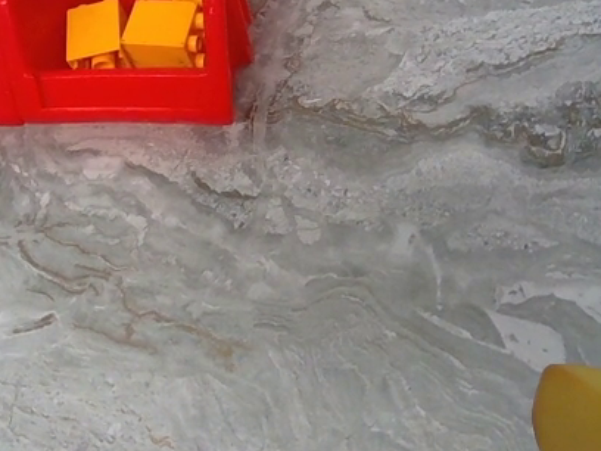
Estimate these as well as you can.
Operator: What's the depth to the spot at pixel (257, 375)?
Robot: 10.6 inches
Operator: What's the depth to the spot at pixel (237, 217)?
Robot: 11.7 inches
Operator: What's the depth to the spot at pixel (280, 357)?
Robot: 10.7 inches
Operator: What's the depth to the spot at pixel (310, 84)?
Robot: 12.6 inches
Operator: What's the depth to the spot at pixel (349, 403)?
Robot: 10.3 inches
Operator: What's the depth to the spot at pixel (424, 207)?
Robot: 11.3 inches
